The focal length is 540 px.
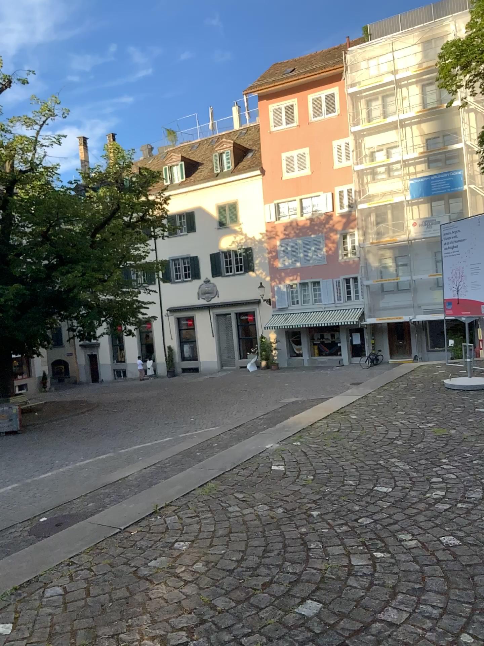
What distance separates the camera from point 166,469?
15.1 ft

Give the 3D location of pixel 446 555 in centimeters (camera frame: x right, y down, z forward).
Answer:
(101, 118, 266)

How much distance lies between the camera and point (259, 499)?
3.60 m

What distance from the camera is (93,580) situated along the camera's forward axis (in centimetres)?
266

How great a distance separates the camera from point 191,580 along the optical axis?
2596mm

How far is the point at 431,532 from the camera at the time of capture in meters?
2.91

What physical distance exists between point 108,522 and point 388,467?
2.09 metres

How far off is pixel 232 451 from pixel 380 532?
2.11m

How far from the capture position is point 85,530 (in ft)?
10.6

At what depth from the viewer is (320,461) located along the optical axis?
4.38 metres

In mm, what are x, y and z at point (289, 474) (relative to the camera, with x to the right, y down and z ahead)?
(371, 1199, 4086)

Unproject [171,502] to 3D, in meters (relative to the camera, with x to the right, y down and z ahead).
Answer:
(-0.47, 1.27, 3.68)

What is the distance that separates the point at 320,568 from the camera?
2609 mm

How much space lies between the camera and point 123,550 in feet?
9.76
